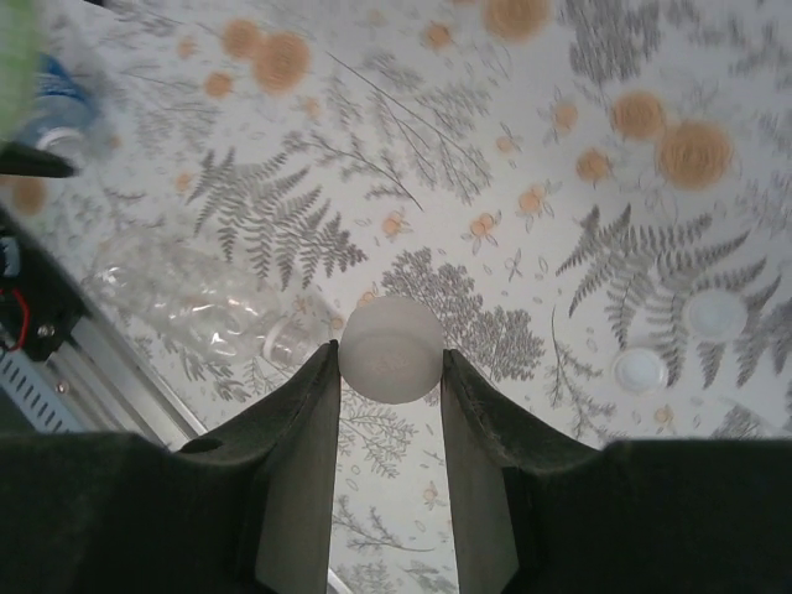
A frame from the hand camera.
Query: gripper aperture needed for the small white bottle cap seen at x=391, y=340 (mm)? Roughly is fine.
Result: ~30 mm
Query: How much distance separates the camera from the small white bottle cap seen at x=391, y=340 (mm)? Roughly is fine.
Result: ~139 mm
